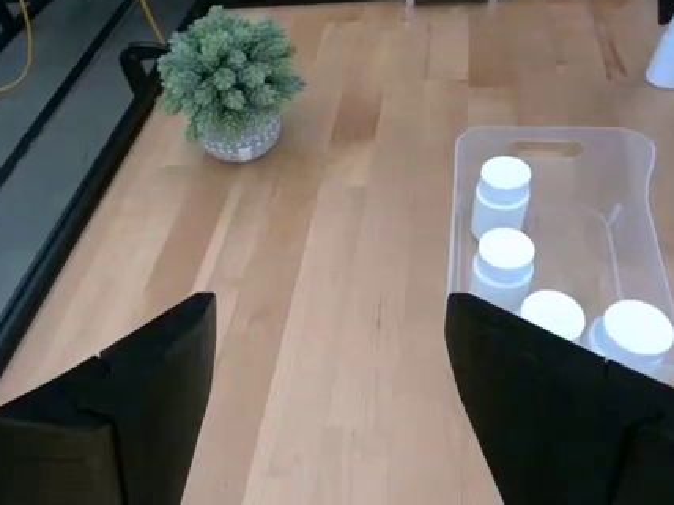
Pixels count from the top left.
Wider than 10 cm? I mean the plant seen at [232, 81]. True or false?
true
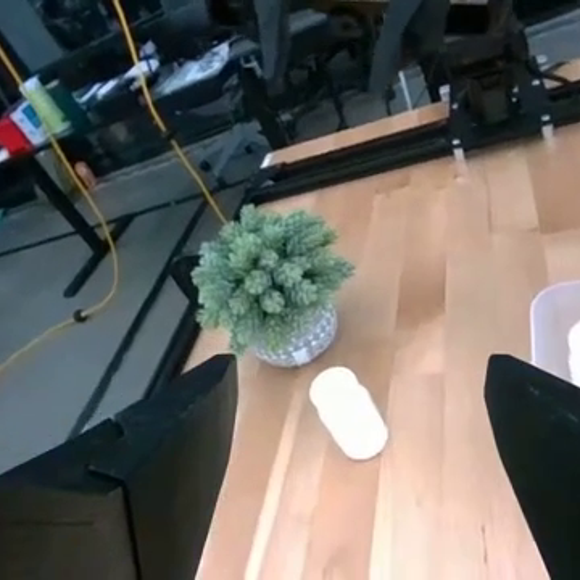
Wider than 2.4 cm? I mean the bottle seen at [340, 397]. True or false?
true
